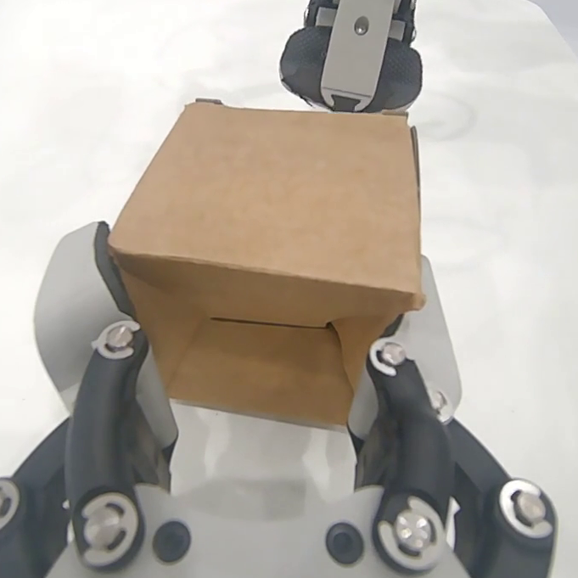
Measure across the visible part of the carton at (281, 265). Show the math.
Actual span: about 7.3 cm
Edges: (110, 253), (421, 275)
Span in the image = sqrt((421 - 110)^2 + (275 - 253)^2) = 312 px
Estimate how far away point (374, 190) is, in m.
0.117
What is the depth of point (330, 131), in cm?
13.7
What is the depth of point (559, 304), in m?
0.202
